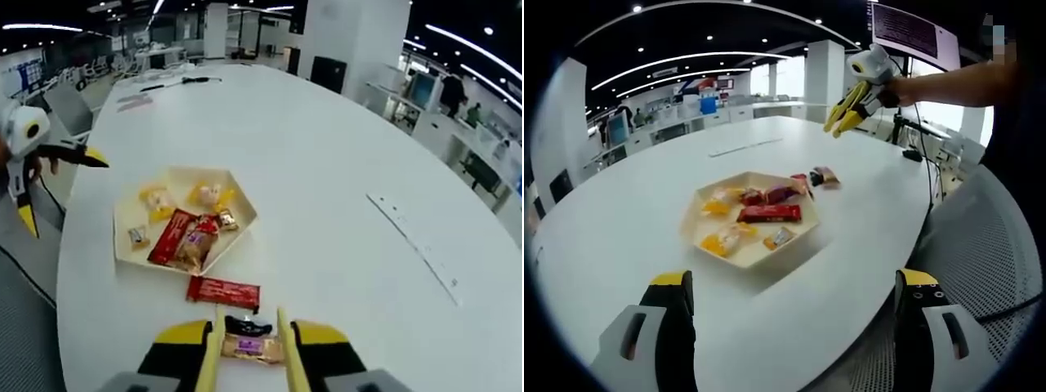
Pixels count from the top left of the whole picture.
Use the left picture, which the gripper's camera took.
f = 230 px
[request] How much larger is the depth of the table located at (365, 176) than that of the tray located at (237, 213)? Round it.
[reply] 16 cm more distance.
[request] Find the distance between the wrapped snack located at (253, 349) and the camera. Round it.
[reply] About 18 cm.
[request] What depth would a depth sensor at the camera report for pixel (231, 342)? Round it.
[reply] About 19 cm.
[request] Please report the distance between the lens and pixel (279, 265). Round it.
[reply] It's 29 cm away.
